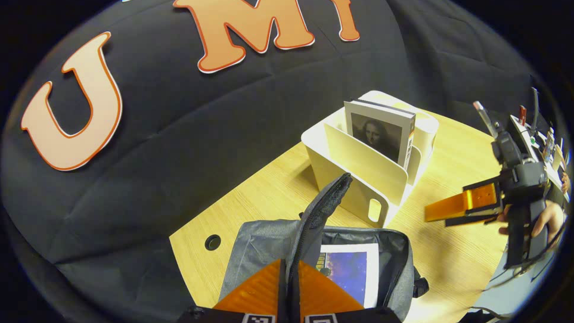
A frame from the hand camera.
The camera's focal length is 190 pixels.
Query: From where the camera stands, is the spot at (403, 301) or the bag @ (261, 247) closer?
Result: spot at (403, 301)
Query: So how far is the bag @ (261, 247) from the spot at (141, 163)? Measure in centimeters. Digits only.
Result: 38.0
Query: The spot at (387, 121) — depth? Measure in centimeters. Digits only.
Result: 34.9
Query: Give me the depth of the spot at (225, 76). Measure in centimeters. Digits only.
Result: 41.2
Query: The spot at (411, 217) and the spot at (341, 144): distance? Measure in centimeters. Digits only.
Result: 27.1
